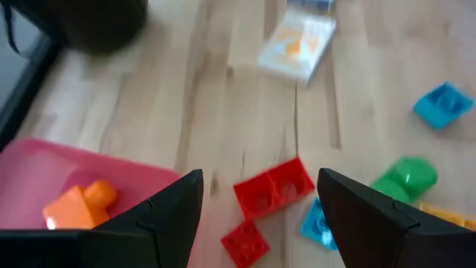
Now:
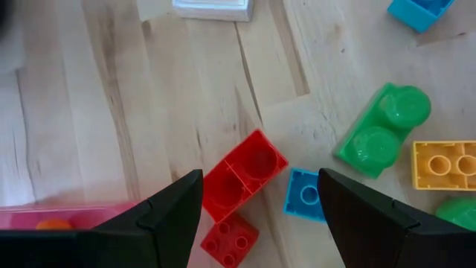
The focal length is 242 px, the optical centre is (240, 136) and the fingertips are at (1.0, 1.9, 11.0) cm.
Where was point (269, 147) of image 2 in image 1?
[302, 172]
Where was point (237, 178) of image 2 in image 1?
[270, 189]
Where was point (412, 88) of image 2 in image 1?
[421, 160]
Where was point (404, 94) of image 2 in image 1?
[415, 163]
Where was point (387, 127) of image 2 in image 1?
[401, 186]
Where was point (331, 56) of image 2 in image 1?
[363, 128]
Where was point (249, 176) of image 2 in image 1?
[277, 192]
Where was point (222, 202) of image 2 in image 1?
[251, 208]
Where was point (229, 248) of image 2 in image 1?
[246, 248]
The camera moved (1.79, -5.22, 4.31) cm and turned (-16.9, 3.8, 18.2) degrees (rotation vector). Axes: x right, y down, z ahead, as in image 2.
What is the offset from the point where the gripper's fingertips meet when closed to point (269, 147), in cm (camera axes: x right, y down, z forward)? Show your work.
Match in image 1: (302, 172)
Lens distortion: small
Without the rotation = (302, 172) rotated by (16.9, -3.8, -18.2) degrees = (283, 83)
Parallax in y = 83 - 147 = -64 px
Pixels from centre = 83 - 136 = -53 px
Depth = (focal length * move down - pixels from centre * move ahead) / parallax = (242 * (-5.22) - (-53) * 4.31) / (-64) = (-1263.24 - (-228.43)) / (-64) = -1034.81 / (-64) = 16.2 cm
Right of the camera = (x - centre x) * depth / focal length = (269 - 240) * 16.2 / 242 = 1.9 cm
Down from the camera = (y - centre y) * depth / focal length = (147 - 136) * 16.2 / 242 = 0.7 cm
From the fingertips = (right, down, depth) - fingertips = (1.9, 0.7, 16.2) - (1.0, 1.9, 11.0) = (0.9, -1.2, 5.2) cm
If I closed now, would that point be between the fingertips? no
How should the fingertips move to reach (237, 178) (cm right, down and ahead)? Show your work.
Match in image 1: (270, 189)
Lens distortion: small
Without the rotation = (270, 189) rotated by (16.9, -3.8, -18.2) degrees = (257, 109)
Parallax in y = 109 - 178 = -69 px
Pixels from centre = 109 - 136 = -27 px
Depth = (focal length * move down - pixels from centre * move ahead) / parallax = (242 * (-5.22) - (-27) * 4.31) / (-69) = (-1263.24 - (-116.37)) / (-69) = -1146.87 / (-69) = 16.6 cm
Right of the camera = (x - centre x) * depth / focal length = (237 - 240) * 16.6 / 242 = -0.2 cm
Down from the camera = (y - centre y) * depth / focal length = (178 - 136) * 16.6 / 242 = 2.9 cm
From the fingertips = (right, down, depth) - fingertips = (-0.2, 2.9, 16.6) - (1.0, 1.9, 11.0) = (-1.2, 1.0, 5.6) cm
If I closed now, would that point be between the fingertips? no
